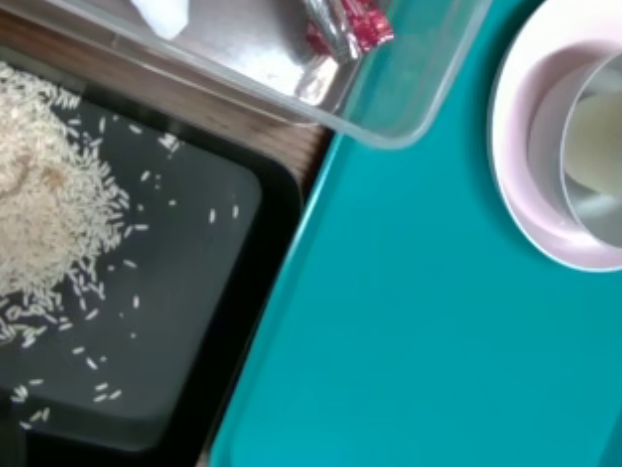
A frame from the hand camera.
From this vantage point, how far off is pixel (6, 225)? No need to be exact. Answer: 0.31 meters
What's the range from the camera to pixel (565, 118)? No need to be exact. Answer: 0.35 meters
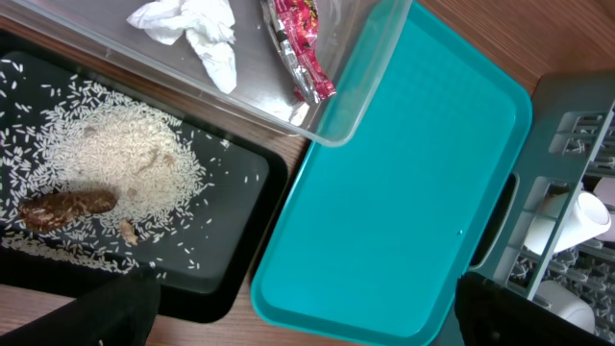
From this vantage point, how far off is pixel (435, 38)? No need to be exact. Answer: 0.39 meters
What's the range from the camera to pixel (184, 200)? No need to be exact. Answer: 0.32 meters
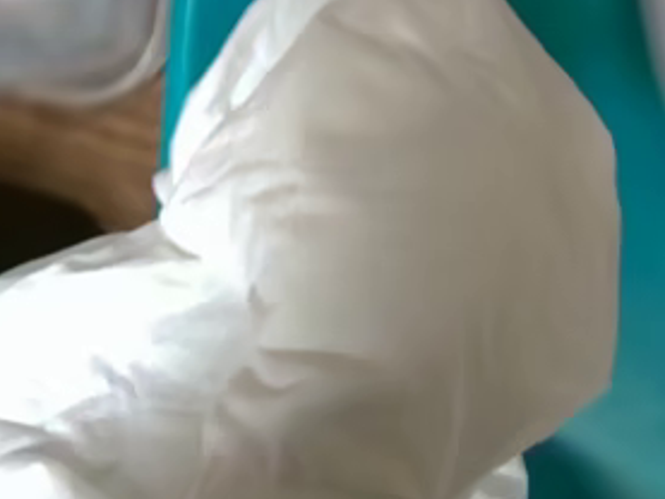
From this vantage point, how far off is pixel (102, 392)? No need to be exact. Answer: 0.08 meters
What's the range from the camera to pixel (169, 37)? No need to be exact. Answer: 0.16 meters
